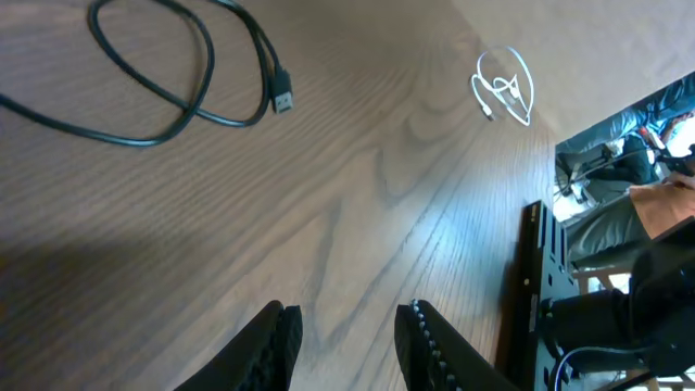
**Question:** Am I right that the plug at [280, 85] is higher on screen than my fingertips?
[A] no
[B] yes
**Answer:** B

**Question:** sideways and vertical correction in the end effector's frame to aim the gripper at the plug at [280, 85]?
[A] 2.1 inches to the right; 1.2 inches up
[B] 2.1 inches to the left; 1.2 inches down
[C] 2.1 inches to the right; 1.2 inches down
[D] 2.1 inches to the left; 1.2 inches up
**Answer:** D

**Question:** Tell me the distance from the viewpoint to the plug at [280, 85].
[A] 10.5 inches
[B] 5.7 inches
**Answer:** A

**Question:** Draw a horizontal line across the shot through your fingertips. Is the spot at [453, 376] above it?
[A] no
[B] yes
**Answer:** A

